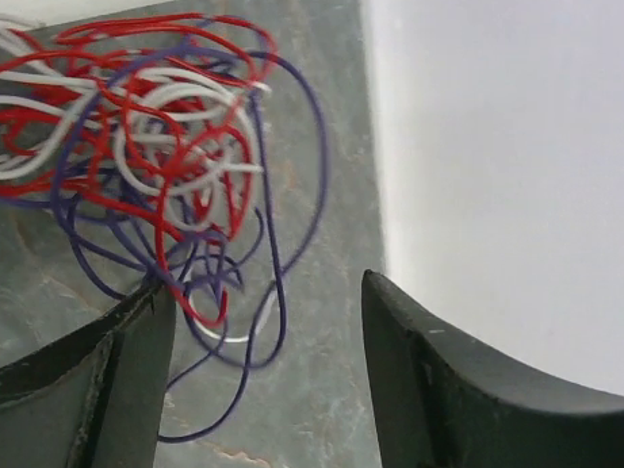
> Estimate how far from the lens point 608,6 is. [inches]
It's roughly 9.5 in from the lens.
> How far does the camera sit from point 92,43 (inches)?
6.4 in from the camera.
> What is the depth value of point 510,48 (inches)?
10.7 in.
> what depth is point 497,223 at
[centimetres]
About 31.8 cm from the camera.
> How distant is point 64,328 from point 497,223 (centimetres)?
roughly 24.3 cm
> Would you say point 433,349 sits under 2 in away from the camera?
Nope
